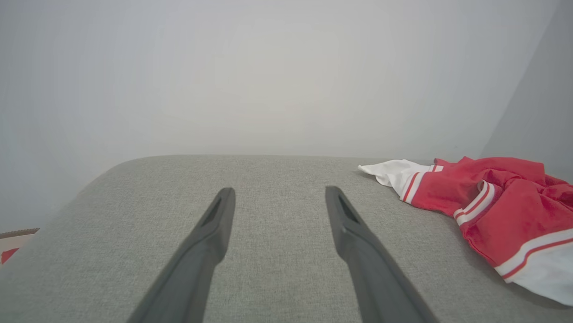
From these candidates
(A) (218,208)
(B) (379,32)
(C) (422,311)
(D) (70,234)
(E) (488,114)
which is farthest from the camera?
(E) (488,114)

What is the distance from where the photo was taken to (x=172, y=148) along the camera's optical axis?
60.3 cm

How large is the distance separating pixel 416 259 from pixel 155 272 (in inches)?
10.55

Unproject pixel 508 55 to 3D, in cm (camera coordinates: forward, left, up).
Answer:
(56.0, -57.1, 27.3)

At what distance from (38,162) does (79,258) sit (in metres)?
0.59

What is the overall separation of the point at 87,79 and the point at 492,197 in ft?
2.52

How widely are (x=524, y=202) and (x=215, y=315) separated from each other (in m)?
0.34

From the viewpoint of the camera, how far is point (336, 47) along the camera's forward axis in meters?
0.52

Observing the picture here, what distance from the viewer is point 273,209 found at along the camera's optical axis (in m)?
0.30

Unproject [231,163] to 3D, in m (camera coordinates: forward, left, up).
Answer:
(0.413, 0.100, -0.004)

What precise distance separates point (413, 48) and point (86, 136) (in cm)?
85.0

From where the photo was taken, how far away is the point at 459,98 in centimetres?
60.5

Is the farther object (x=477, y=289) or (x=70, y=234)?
(x=70, y=234)

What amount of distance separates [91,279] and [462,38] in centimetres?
80.5

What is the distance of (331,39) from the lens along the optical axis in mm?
508

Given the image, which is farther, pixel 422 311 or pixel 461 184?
pixel 461 184

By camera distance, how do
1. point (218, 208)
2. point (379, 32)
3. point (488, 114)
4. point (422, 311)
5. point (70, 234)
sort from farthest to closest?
point (488, 114) → point (379, 32) → point (70, 234) → point (218, 208) → point (422, 311)

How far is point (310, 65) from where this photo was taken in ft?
1.74

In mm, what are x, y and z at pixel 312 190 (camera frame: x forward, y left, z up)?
(338, -38, -44)

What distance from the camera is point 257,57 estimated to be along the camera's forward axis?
1.675 feet

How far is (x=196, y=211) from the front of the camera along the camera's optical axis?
0.970ft

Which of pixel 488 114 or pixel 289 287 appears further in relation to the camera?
pixel 488 114

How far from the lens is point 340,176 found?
380 millimetres
